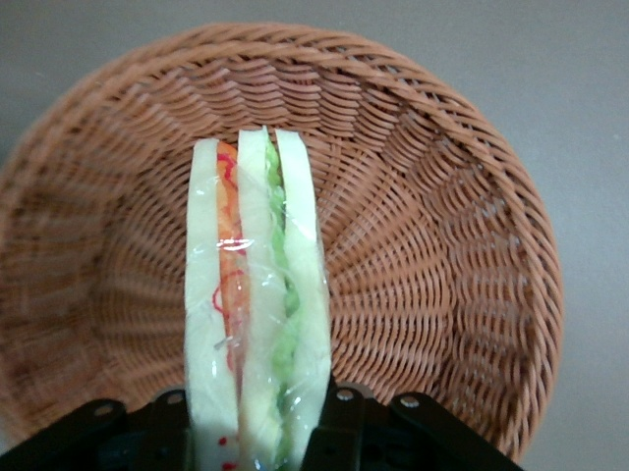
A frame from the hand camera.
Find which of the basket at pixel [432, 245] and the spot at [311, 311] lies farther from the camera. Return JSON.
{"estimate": "basket at pixel [432, 245]"}
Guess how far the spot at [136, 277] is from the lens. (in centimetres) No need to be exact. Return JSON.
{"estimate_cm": 23}
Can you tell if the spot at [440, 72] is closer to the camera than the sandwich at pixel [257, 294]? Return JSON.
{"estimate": false}
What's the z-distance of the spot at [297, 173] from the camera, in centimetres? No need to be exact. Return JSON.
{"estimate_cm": 14}
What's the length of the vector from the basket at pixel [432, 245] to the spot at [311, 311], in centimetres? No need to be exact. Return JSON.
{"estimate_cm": 12}
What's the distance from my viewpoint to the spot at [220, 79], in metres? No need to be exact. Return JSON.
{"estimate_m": 0.18}
